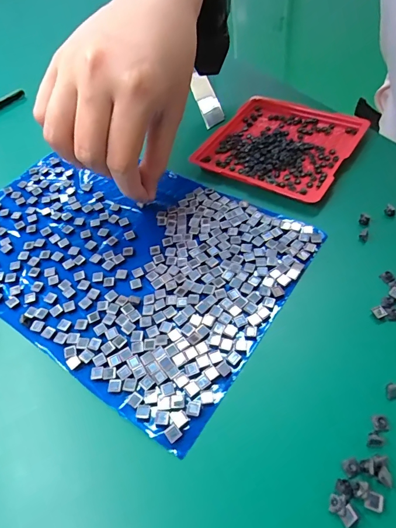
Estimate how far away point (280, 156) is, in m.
0.28
